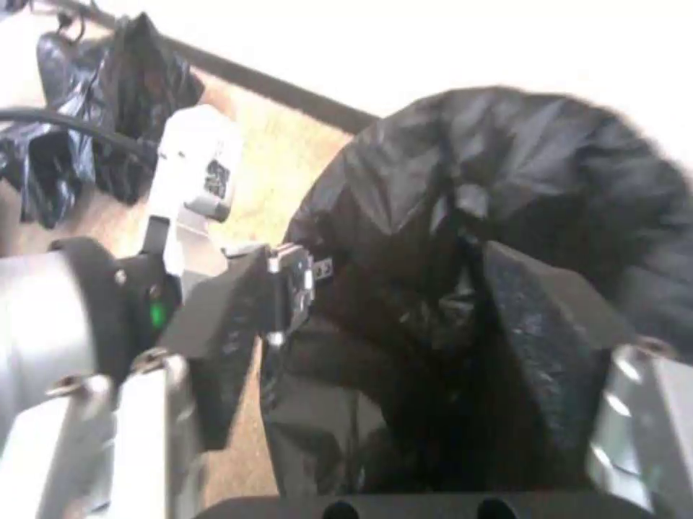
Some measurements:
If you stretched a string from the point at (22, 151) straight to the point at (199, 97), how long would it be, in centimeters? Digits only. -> 33.3
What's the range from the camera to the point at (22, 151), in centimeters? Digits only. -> 66.4
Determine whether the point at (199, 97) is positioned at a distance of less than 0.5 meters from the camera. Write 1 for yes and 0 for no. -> 0
